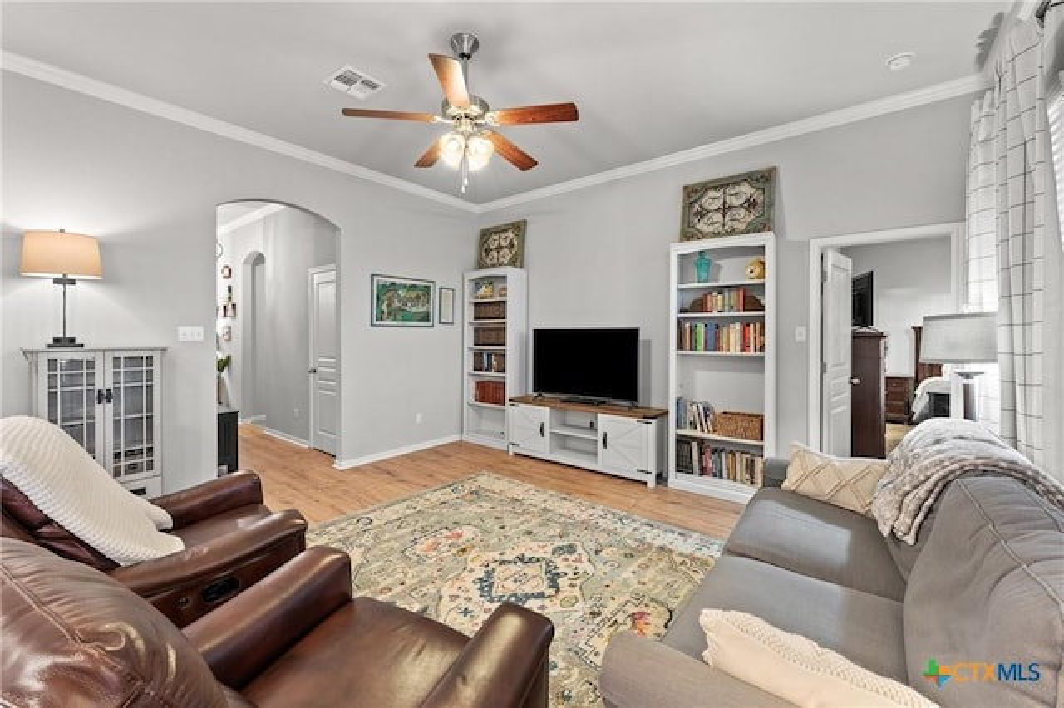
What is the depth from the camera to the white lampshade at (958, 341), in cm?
218.2
